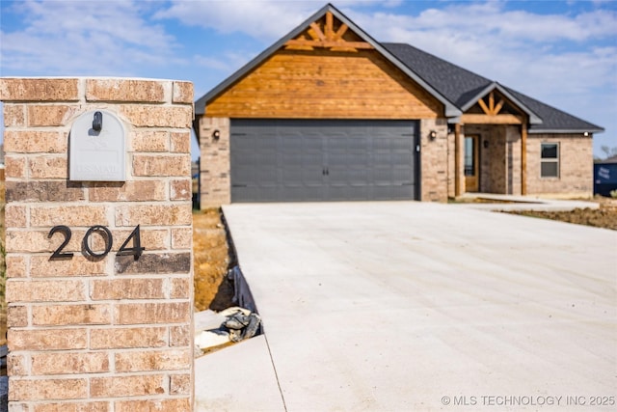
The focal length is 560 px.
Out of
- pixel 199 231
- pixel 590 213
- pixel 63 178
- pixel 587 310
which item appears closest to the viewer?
pixel 63 178

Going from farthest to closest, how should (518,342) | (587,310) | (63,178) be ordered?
1. (587,310)
2. (518,342)
3. (63,178)

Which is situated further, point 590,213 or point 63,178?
point 590,213

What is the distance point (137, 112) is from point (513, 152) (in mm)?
20967

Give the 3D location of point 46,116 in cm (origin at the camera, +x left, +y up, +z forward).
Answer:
(120, 41, 256)

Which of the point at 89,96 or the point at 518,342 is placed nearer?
the point at 89,96

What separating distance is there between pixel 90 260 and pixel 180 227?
17.2 inches

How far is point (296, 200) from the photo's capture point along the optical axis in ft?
57.9

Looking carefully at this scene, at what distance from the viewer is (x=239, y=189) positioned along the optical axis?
1741 cm

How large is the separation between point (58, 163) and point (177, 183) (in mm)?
541

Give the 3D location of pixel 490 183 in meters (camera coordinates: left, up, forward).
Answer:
(-7.43, 0.91, 22.91)

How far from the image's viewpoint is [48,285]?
2582 mm

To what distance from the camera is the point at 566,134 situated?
22.5 metres

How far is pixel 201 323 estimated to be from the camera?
5.24 m

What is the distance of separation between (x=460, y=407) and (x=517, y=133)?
66.1ft

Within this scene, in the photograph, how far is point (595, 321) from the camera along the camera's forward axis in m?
4.88

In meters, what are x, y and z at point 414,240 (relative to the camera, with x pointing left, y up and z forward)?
(-1.78, -0.58, 9.44)

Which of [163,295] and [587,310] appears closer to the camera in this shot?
[163,295]

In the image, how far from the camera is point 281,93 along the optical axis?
687 inches

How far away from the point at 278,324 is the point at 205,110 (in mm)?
13095

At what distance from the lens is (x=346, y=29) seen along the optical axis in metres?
17.6

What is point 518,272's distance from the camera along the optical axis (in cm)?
694

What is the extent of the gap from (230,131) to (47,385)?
15.1 metres
